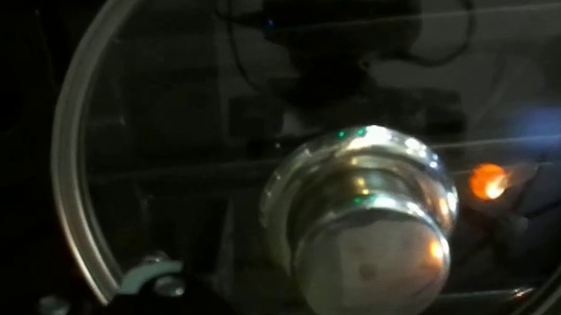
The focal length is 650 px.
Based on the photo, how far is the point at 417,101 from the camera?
0.725 ft

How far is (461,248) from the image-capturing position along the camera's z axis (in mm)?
243

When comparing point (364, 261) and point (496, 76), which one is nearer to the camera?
point (364, 261)

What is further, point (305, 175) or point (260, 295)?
point (260, 295)

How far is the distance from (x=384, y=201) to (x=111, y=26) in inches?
3.66

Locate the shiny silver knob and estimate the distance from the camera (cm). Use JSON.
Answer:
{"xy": [372, 268], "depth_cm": 17.7}

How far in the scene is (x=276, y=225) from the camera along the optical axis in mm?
195

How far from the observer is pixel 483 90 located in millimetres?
217

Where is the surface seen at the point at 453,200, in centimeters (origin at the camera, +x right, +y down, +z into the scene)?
(5.1, 1.3, 18.9)

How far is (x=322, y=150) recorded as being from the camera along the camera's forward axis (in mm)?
189

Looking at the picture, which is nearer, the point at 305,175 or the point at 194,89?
the point at 305,175

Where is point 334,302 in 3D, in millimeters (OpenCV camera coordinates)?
(15, 41, 182)

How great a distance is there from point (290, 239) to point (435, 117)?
0.073 m

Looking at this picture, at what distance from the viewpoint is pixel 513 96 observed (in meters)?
0.217

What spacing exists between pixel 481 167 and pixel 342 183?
0.074 m

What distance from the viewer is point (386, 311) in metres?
0.184

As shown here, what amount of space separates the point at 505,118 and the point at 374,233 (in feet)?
0.259

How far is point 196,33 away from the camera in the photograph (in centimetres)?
20.7
